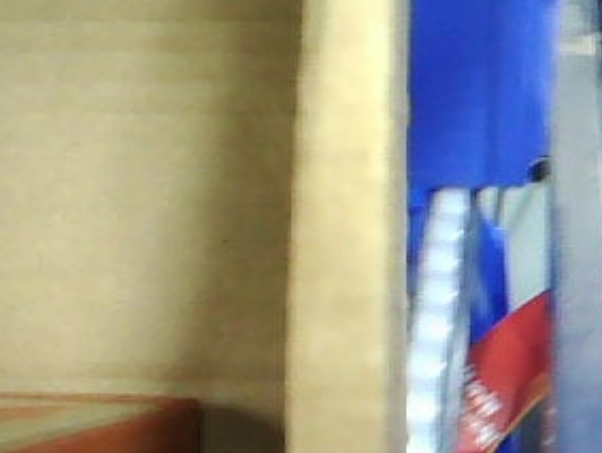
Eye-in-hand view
Between the surface at 111,443 and the surface at 26,22, which is nearer the lens? the surface at 111,443
Tell me the distance between the surface at 105,349 and the surface at 60,130. 56 millimetres
Distance from camera: which is greater, the surface at 445,451 or the surface at 60,130? the surface at 445,451
Does the camera see the surface at 320,252 from a shorter distance than the surface at 126,109? yes
Please give distance of the surface at 320,252 from the surface at 111,443. 94 millimetres
How much distance separates the camera from the surface at 105,349? 264 millimetres
